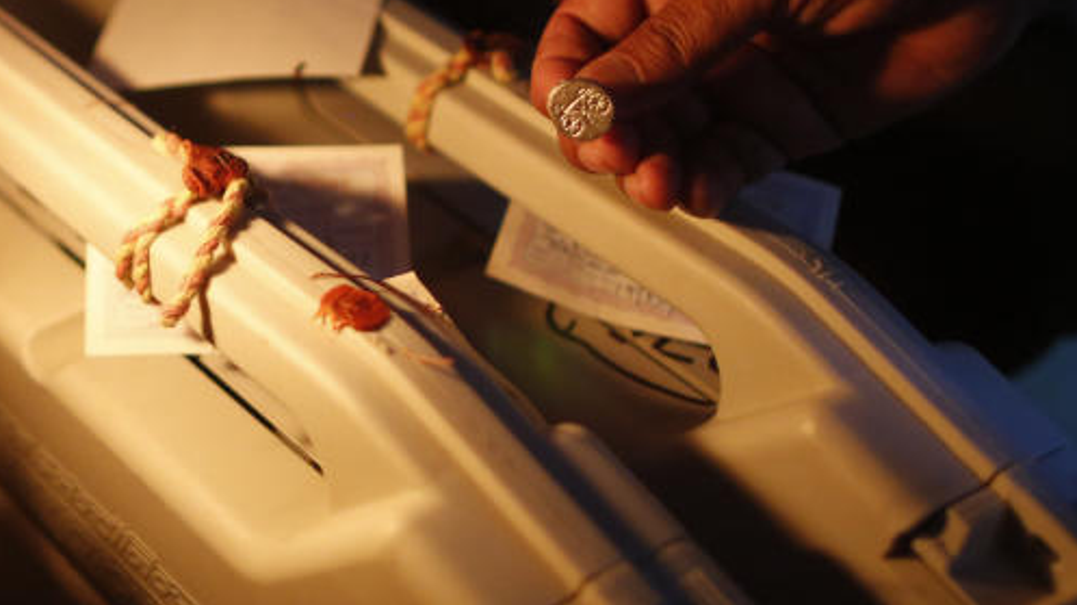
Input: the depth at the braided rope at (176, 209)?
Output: Approximately 41.7 centimeters.
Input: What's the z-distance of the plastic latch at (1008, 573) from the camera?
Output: 38.8 centimeters.
